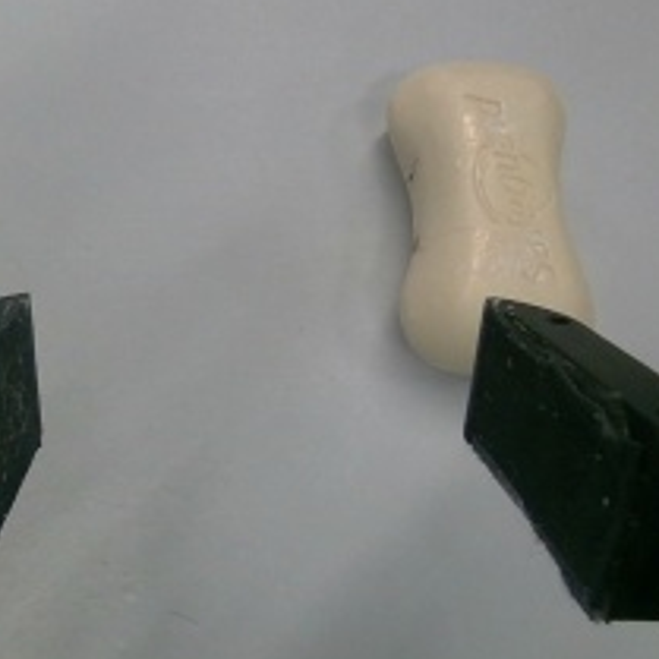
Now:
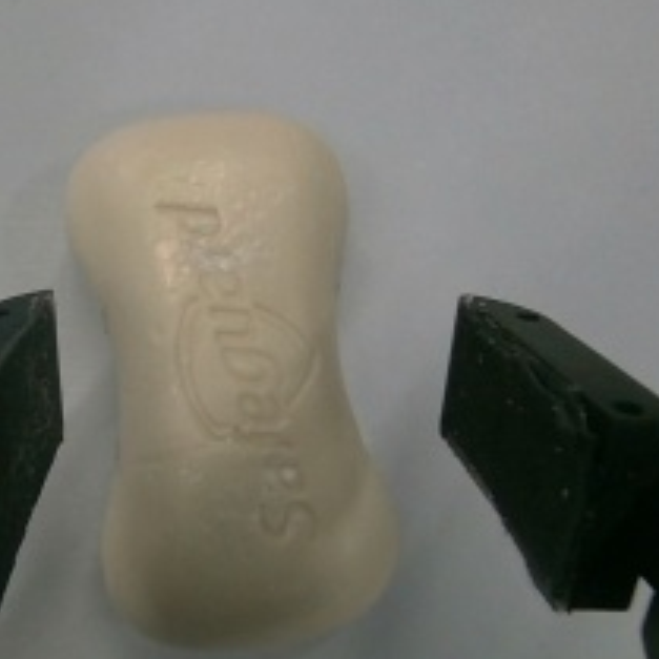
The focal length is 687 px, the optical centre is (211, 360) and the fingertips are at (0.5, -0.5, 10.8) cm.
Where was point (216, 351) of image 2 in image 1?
[497, 175]
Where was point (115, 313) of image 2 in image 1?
[428, 155]
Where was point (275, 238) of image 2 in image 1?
[532, 122]
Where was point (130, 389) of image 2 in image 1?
[441, 194]
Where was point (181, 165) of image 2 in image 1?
[477, 77]
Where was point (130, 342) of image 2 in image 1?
[442, 167]
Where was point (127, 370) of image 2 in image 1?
[438, 184]
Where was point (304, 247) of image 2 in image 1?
[549, 130]
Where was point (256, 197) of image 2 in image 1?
[523, 99]
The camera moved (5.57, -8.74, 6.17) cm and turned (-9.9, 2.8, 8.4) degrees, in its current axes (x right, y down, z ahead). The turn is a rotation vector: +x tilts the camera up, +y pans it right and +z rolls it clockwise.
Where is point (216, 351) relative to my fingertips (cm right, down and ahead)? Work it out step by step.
Same point in image 1: (497, 175)
Lens distortion: small
With the camera's turn undone = (497, 175) rotated by (9.9, -2.8, -8.4) degrees = (436, 5)
Shift in y = 5 − 351 = -346 px
Pixels from centre = 5 − 360 = -355 px
Depth = (focal length × move down − pixels from centre × move ahead) / shift = (687 × (-8.74) − (-355) × 6.17) / (-346) = (-6004.38 − (-2190.35)) / (-346) = -3814.03 / (-346) = 11.0 cm
Right of the camera = (x − centre x) × depth / focal length = (216 − 211) × 11.0 / 687 = 0.1 cm
Down from the camera = (y − centre y) × depth / focal length = (351 − 360) × 11.0 / 687 = -0.1 cm
From the fingertips = (right, down, depth) − fingertips = (0.1, -0.1, 11.0) − (0.5, -0.5, 10.8) = (-0.4, 0.4, 0.2) cm
Between the fingers? yes
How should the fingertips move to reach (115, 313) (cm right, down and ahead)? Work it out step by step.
Same point in image 1: (428, 155)
Lens distortion: small
With the camera's turn undone = (428, 155) rotated by (9.9, -2.8, -8.4) degrees = (363, -8)
Shift in y = -8 − 313 = -321 px
Pixels from centre = -8 − 360 = -368 px
Depth = (focal length × move down − pixels from centre × move ahead) / shift = (687 × (-8.74) − (-368) × 6.17) / (-321) = (-6004.38 − (-2270.56)) / (-321) = -3733.82 / (-321) = 11.6 cm
Right of the camera = (x − centre x) × depth / focal length = (115 − 211) × 11.6 / 687 = -1.6 cm
Down from the camera = (y − centre y) × depth / focal length = (313 − 360) × 11.6 / 687 = -0.8 cm
From the fingertips = (right, down, depth) − fingertips = (-1.6, -0.8, 11.6) − (0.5, -0.5, 10.8) = (-2.1, -0.3, 0.8) cm
Between the fingers? maybe
